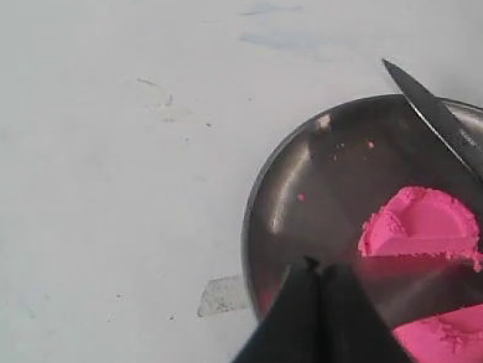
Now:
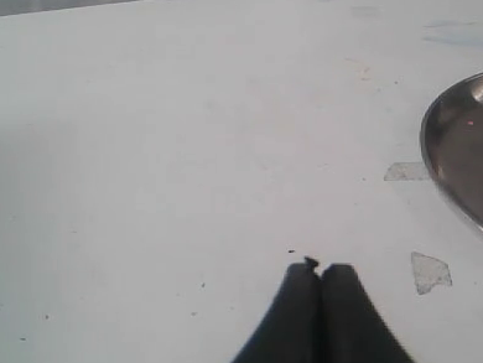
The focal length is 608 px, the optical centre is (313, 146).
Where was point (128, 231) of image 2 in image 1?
out of view
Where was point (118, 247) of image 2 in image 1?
out of view
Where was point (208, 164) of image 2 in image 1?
out of view
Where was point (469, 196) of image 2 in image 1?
hidden
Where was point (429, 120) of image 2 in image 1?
[251, 213]
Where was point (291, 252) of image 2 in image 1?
out of view
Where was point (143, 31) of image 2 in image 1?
out of view
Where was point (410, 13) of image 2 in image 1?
out of view
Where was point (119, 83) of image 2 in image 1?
out of view
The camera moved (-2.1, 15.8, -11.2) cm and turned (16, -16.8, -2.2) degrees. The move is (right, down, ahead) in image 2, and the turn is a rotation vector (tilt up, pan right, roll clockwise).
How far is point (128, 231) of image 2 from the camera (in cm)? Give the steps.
Same point in image 1: out of view, so can't triangulate
Estimated depth ≈ 36.5 cm
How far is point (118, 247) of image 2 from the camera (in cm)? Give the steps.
Same point in image 1: out of view, so can't triangulate
Estimated depth ≈ 35.3 cm
